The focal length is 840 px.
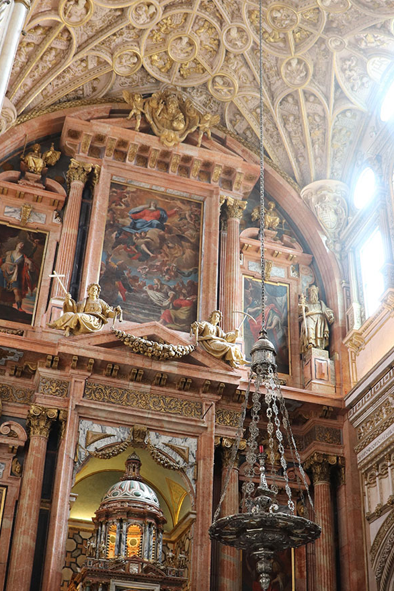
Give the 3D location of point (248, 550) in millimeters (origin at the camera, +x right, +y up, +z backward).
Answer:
(635, -3154, -10248)

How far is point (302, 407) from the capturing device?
16246 millimetres

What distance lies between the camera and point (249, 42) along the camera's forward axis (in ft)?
60.4

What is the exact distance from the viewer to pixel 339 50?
58.8 ft

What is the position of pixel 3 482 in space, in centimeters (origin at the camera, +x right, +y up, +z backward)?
(-329, -318, -1426)

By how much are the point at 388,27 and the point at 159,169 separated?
5631 millimetres

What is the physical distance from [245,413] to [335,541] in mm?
2881

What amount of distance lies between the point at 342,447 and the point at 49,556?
596 cm

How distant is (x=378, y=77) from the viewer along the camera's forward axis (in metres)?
17.9

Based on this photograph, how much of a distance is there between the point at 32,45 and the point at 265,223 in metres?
6.15

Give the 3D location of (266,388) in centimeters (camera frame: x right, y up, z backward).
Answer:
(130, -173, -1561)

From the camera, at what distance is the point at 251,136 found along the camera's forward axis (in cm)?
1986

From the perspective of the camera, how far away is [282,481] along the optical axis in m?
16.0

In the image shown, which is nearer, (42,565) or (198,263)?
(42,565)

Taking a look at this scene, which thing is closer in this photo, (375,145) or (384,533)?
(384,533)

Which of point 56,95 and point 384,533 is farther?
point 56,95

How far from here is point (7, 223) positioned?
56.2ft

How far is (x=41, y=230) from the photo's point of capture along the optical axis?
17.3m

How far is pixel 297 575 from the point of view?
15.1m

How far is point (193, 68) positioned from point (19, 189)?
489 centimetres

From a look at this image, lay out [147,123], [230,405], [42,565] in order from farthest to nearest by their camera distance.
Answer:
[147,123]
[230,405]
[42,565]

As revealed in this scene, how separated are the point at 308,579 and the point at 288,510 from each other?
59.6 inches

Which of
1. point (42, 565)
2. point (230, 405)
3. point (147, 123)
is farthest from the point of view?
point (147, 123)
